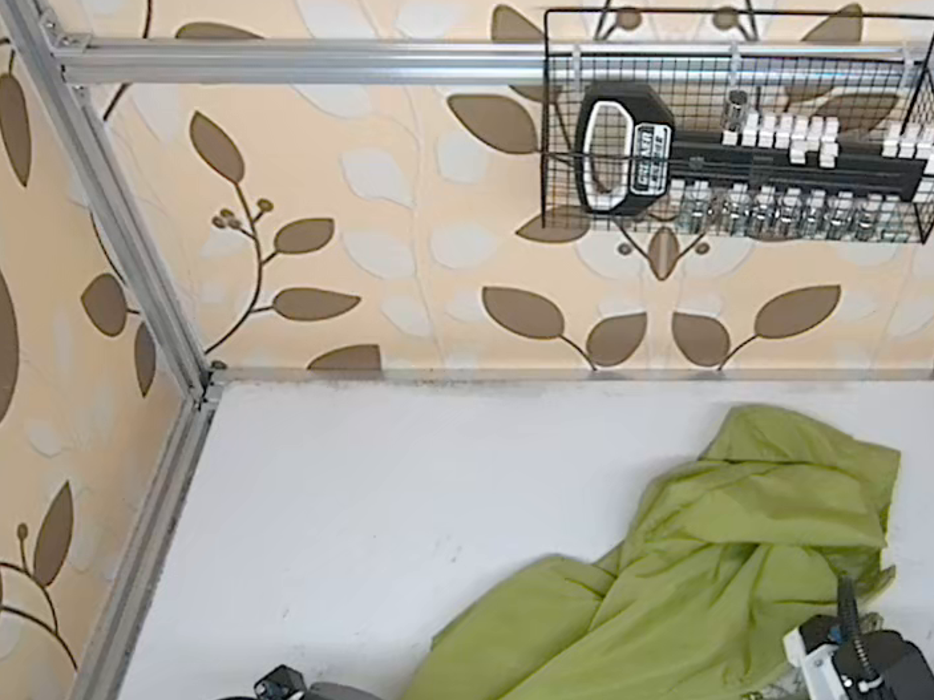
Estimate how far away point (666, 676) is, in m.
0.898
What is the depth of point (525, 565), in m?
1.038
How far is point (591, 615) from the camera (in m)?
0.947
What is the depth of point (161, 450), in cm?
122.2
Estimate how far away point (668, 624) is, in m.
0.923
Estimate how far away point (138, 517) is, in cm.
115.6
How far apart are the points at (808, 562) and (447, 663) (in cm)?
37.2
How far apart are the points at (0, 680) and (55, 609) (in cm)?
10.9
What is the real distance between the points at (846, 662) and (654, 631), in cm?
22.6
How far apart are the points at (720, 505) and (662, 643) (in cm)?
15.0
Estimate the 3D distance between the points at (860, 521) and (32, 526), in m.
0.822
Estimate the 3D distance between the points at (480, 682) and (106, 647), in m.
0.450
